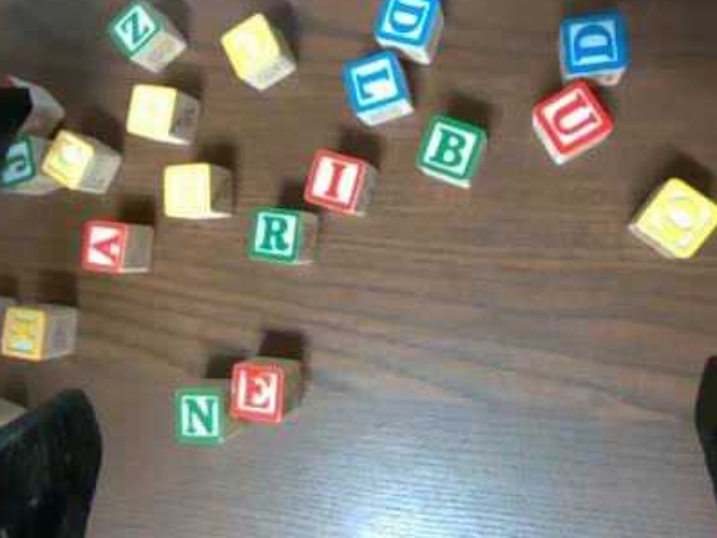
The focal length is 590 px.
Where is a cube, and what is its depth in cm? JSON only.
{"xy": [678, 220], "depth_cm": 28.8}
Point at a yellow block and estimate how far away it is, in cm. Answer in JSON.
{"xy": [250, 42], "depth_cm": 35.1}
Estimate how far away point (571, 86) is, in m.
0.305
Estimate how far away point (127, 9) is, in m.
0.374
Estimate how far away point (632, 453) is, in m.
0.311
